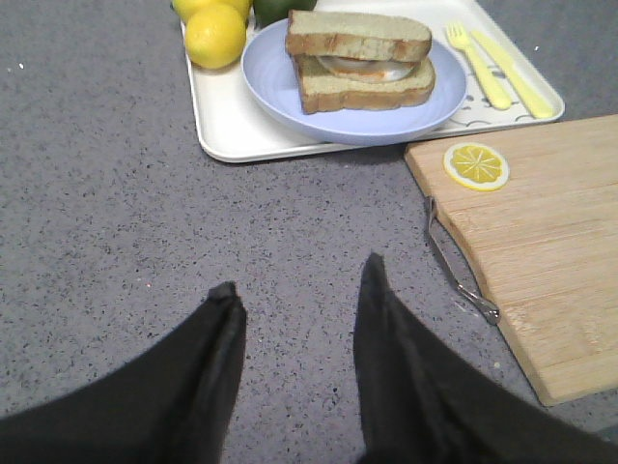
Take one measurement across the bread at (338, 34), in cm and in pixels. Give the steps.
Physical size ≈ 13.4 cm
Edge pixels: (287, 31), (431, 41)
Size in the image = √((431 - 287)² + (41 - 31)²) = 144 px
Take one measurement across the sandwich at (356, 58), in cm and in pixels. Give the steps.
Physical size ≈ 13.2 cm
Edge pixels: (293, 62), (426, 54)
Size in the image = √((426 - 293)² + (62 - 54)²) = 133 px
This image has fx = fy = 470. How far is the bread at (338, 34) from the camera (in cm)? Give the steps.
Depth = focal length × physical size / size in the image = 470 × 13.4 / 144 = 43.7 cm
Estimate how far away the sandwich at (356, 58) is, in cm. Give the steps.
Depth = focal length × physical size / size in the image = 470 × 13.2 / 133 = 46.6 cm
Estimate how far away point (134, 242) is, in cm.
36.8
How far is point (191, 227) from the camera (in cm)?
38.2
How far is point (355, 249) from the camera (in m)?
0.380
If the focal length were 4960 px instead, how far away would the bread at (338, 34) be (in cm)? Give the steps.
Depth = focal length × physical size / size in the image = 4960 × 13.4 / 144 = 461.6 cm
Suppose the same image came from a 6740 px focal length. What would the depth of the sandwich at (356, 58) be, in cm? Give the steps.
Depth = focal length × physical size / size in the image = 6740 × 13.2 / 133 = 668.9 cm
